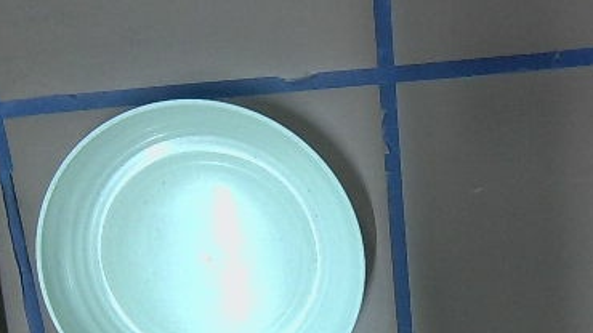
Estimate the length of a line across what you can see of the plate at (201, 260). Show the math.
Actual size ≈ 19.6 cm
Edges: (37, 260), (363, 260)
Apparent size = 363 − 37 = 326 px
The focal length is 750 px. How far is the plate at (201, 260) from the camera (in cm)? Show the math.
Distance = focal length × actual size / apparent size = 750 × 19.6 / 326 = 45.1 cm
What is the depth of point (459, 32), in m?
0.433
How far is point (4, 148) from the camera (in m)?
0.455
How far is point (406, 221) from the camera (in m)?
0.465
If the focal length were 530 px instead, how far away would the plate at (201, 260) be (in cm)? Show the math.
Distance = focal length × actual size / apparent size = 530 × 19.6 / 326 = 31.9 cm
